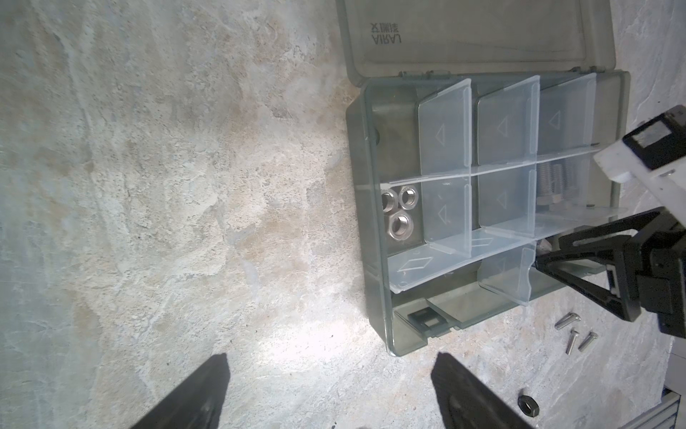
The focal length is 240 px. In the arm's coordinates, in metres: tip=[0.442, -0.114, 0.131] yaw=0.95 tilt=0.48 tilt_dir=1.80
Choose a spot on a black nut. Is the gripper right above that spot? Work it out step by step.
Black nut: at (527, 404)
Going straight down, the gripper lands at: (283, 274)
Error right in the image ≈ 0.336 m
Error up in the image ≈ -0.208 m
Image right, in the arm's axes = (cos(yaw), sin(yaw)) = (cos(0.95), sin(0.95)) = (0.582, 0.813)
Image up, in the arm's axes = (-sin(yaw), cos(yaw)) = (-0.813, 0.582)
Move = error right · image right + error up · image up = 0.336 · (0.582, 0.813) + (-0.208) · (-0.813, 0.582) = (0.365, 0.152) m
New position = tip + move = (0.442, -0.114) + (0.365, 0.152) = (0.807, 0.038) m
Distance to move = √(0.365² + 0.152²) = 0.395 m
Lined up (within 0.02 m)? 0.395 ≥ 0.02, so no
